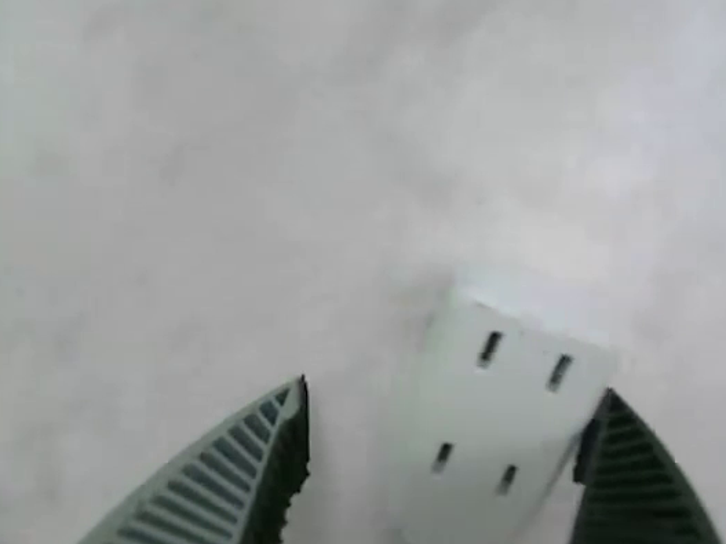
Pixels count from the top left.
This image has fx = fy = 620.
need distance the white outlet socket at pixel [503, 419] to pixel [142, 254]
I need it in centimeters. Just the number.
7.1
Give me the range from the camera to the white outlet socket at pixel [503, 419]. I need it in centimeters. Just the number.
11.4
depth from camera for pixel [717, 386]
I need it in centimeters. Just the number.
11.8
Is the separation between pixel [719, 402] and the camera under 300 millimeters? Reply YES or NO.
YES
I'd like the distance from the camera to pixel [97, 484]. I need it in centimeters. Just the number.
12.7
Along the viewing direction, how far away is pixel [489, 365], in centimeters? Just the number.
11.1
